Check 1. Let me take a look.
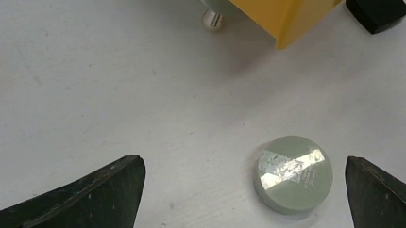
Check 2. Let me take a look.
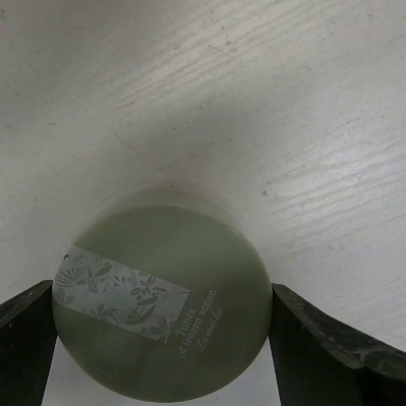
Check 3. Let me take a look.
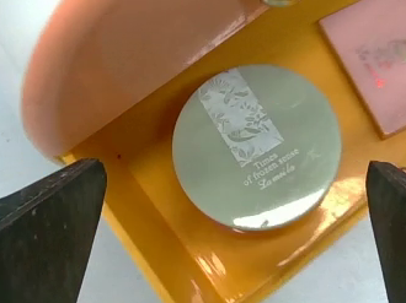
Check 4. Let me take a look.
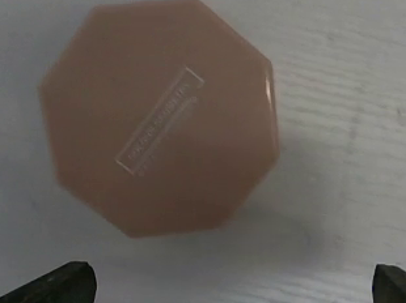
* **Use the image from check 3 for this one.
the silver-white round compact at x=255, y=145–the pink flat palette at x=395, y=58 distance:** 9.6 cm
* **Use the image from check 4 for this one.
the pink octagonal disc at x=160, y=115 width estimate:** 6.2 cm
